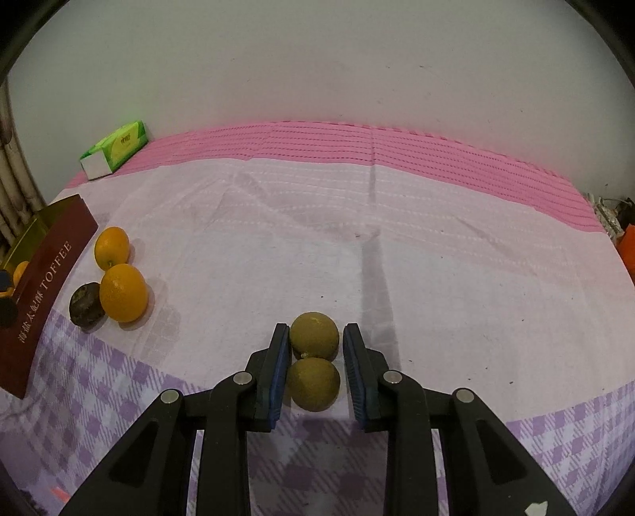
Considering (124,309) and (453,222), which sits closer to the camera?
(124,309)

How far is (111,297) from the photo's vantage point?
0.11 metres

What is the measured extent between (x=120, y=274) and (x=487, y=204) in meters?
0.33

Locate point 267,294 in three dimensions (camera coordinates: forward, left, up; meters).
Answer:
(0.144, 0.029, -0.015)

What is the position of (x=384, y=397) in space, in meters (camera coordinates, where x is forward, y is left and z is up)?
(0.072, -0.023, -0.043)

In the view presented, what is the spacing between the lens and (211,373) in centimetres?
11.2

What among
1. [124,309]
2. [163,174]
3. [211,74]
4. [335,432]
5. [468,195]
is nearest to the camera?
[335,432]

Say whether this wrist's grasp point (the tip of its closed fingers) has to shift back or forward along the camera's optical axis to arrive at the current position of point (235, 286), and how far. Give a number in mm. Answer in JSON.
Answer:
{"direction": "forward", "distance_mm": 19}

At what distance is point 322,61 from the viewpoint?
26.6 centimetres

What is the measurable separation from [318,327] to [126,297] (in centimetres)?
11.6

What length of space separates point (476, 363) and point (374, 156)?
0.24 metres

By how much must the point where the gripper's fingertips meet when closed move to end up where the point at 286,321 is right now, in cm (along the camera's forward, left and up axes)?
(0.4, 1.7, 0.8)

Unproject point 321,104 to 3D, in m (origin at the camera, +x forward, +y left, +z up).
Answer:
(0.323, -0.010, 0.260)

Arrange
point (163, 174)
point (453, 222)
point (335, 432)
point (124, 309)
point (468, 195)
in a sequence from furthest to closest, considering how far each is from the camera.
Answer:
point (163, 174)
point (468, 195)
point (453, 222)
point (124, 309)
point (335, 432)

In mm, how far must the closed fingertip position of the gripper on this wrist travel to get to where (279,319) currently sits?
24

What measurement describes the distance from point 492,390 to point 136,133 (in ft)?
2.08

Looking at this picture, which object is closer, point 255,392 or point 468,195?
point 255,392

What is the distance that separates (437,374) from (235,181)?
0.24m

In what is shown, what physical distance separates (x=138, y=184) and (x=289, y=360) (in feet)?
1.04

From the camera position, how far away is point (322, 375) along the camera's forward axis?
0.313 feet

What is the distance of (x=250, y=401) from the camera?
7.0 cm

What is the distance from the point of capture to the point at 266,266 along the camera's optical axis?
6.22 inches

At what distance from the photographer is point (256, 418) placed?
6.3 cm

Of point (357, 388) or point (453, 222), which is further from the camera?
point (453, 222)

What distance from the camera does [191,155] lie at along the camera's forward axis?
11.50 inches

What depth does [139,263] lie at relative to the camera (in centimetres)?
16.3

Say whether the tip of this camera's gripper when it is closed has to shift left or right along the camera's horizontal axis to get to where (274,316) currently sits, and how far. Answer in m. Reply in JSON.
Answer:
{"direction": "left", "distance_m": 0.024}
